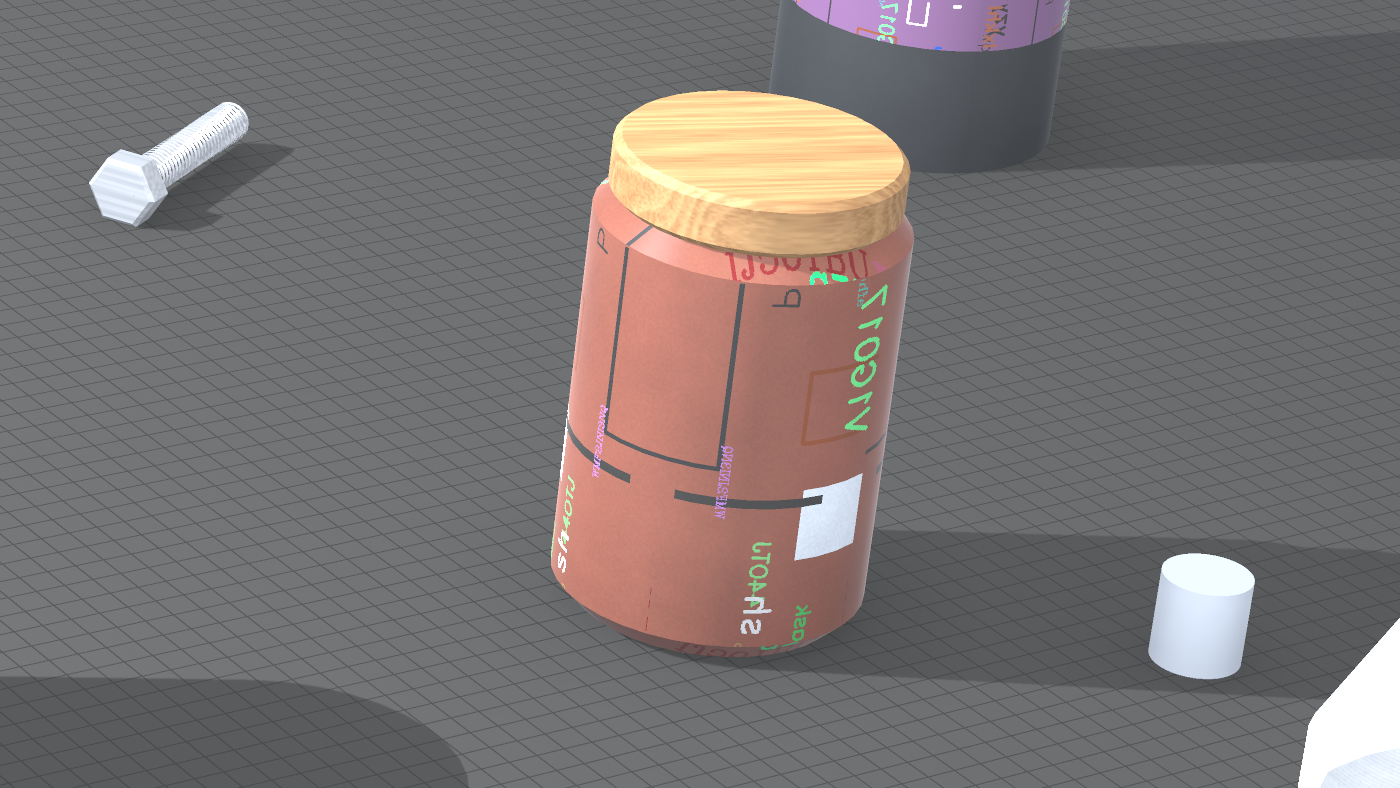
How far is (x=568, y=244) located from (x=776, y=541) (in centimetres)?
26.6

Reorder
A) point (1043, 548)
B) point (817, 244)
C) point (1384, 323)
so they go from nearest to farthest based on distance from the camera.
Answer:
point (817, 244)
point (1043, 548)
point (1384, 323)

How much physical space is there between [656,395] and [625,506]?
1.31 inches

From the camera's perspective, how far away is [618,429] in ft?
5.300

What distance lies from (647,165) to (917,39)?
346mm

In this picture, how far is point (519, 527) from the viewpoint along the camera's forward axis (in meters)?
1.691

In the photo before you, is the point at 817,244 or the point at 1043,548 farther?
the point at 1043,548

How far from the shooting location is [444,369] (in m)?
1.776

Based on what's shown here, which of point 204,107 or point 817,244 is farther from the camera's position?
point 204,107

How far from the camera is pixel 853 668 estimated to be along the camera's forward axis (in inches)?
64.52

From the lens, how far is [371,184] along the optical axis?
188.8cm

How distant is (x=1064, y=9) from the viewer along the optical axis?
6.414 ft

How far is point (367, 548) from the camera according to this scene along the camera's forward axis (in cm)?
166.9

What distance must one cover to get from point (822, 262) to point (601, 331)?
0.202ft

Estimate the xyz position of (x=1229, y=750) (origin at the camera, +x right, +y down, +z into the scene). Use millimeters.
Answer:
(134, 90, 1621)

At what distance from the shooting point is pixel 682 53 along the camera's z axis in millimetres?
2012

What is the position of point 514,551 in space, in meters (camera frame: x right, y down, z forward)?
(-0.048, 0.041, 1.677)
